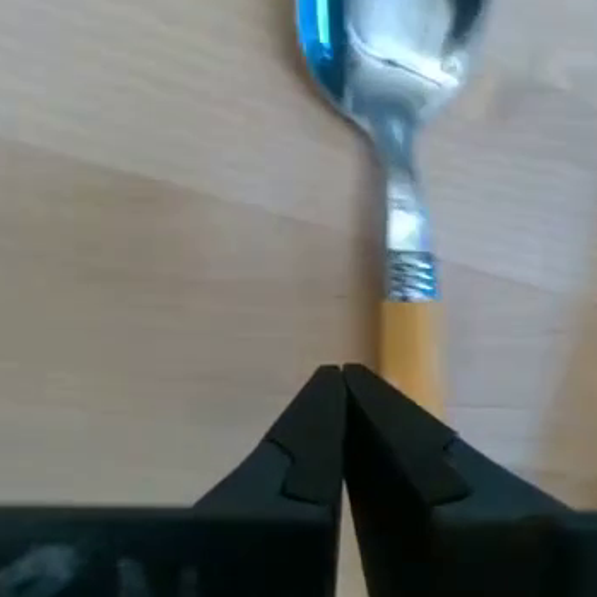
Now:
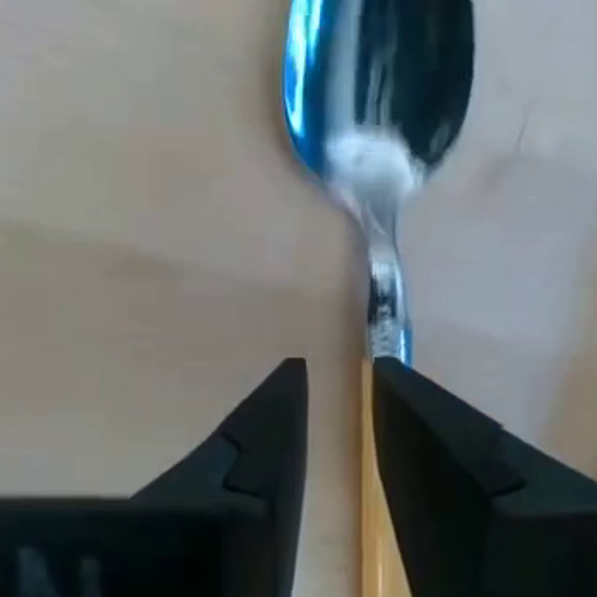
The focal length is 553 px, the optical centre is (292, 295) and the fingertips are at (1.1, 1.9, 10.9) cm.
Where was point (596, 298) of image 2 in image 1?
out of view
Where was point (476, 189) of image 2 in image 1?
[491, 112]
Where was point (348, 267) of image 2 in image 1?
[363, 196]
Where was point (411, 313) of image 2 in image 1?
[432, 250]
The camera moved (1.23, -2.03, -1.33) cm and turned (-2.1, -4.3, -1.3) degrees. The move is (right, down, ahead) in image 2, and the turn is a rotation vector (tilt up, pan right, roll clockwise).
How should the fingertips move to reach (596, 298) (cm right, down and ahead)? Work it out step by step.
Match in image 1: out of view, so can't triangulate
Depth by eye ≈ 15.7 cm
Right of the camera = (x - centre x) × depth / focal length = (596 - 292) × 15.7 / 553 = 8.6 cm
Down from the camera = (y - centre y) × depth / focal length = (298 - 295) × 15.7 / 553 = 0.1 cm
From the fingertips = (right, down, depth) - fingertips = (8.6, 0.1, 15.7) - (1.1, 1.9, 10.9) = (7.5, -1.8, 4.8) cm
Between the fingers? no
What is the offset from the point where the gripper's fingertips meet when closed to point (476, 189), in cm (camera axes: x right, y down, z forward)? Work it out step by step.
Match in image 1: (491, 112)
Lens distortion: small
Corrected for the turn = (491, 112) rotated by (2.1, 4.3, 1.3) degrees = (547, 88)
Disparity in y = 88 - 189 = -101 px
Pixels from centre = 88 - 295 = -207 px
Depth = (focal length × move down - pixels from centre × move ahead) / disparity = (553 × (-2.03) - (-207) × (-1.33)) / (-101) = (-1122.59 - 275.31) / (-101) = -1397.9 / (-101) = 13.8 cm
Right of the camera = (x - centre x) × depth / focal length = (476 - 292) × 13.8 / 553 = 4.6 cm
Down from the camera = (y - centre y) × depth / focal length = (189 - 295) × 13.8 / 553 = -2.6 cm
From the fingertips = (right, down, depth) - fingertips = (4.6, -2.6, 13.8) - (1.1, 1.9, 10.9) = (3.5, -4.5, 2.9) cm
Between the fingers? no
